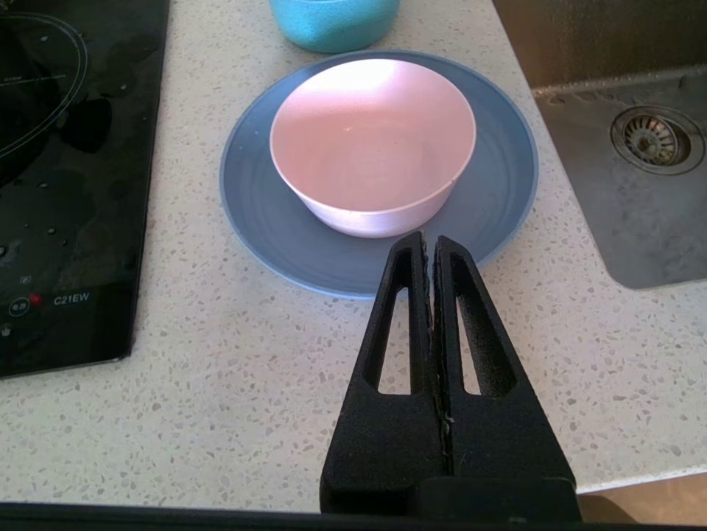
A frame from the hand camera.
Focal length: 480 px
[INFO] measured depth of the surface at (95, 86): 389 mm
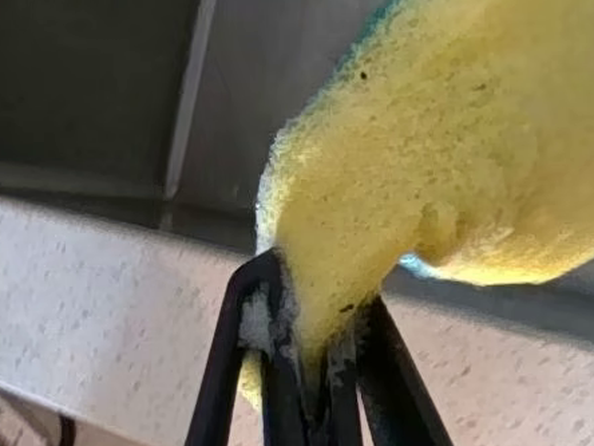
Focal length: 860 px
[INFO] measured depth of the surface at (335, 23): 623 mm
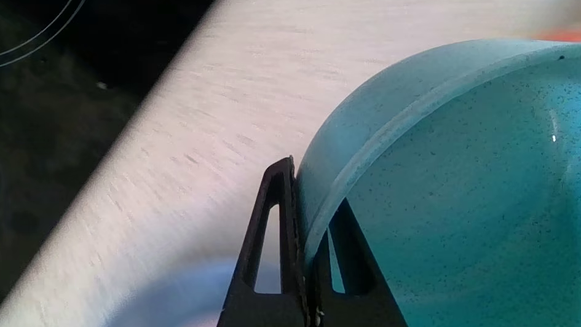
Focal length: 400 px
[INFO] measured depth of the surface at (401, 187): 155 mm
